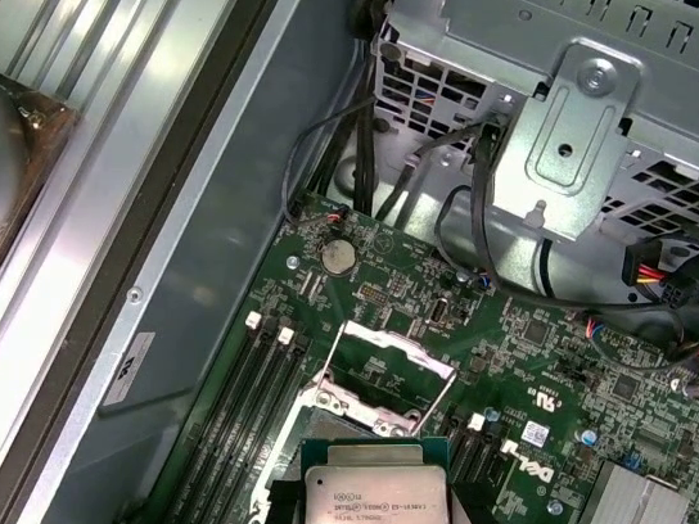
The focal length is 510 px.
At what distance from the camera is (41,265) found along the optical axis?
335mm

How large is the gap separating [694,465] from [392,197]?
23.1cm

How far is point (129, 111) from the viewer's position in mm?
347

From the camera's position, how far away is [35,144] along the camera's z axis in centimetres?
33.4

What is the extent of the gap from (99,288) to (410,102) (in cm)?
19.9

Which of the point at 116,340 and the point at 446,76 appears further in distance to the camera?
the point at 446,76

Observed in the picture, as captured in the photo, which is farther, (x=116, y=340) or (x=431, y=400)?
(x=431, y=400)

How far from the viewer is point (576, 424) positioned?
28.7 cm

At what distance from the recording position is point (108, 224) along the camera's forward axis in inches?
13.26

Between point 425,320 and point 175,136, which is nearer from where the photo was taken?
point 175,136

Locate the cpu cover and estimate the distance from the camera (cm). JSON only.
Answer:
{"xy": [374, 337], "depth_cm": 29.4}

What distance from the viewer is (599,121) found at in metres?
0.227

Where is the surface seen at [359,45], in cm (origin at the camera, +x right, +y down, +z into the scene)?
(0.6, -12.9, 30.7)

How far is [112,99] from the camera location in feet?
1.144

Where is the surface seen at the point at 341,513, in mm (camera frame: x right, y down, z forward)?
(-2, 70, 138)

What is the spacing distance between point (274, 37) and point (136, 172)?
0.213 meters

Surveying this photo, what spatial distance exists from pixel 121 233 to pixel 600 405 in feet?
0.879

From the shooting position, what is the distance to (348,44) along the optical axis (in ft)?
0.949
